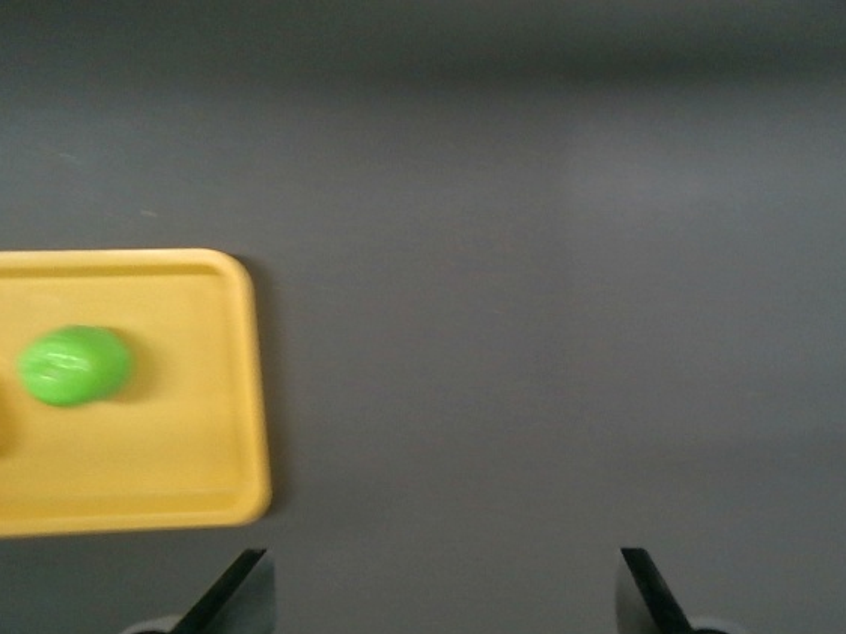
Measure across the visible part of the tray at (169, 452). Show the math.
Real size ≈ 26.9 cm
Edge pixels: (123, 250), (128, 528)
Apparent size = √((128 − 123)² + (528 − 250)²) = 278 px
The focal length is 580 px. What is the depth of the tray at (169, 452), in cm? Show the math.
Depth = focal length × real size ÷ apparent size = 580 × 26.9 ÷ 278 = 56.1 cm
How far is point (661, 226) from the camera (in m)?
0.581
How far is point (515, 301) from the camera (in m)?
0.582
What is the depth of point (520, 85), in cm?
54.6
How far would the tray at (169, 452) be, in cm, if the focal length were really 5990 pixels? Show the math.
Depth = focal length × real size ÷ apparent size = 5990 × 26.9 ÷ 278 = 579.6 cm
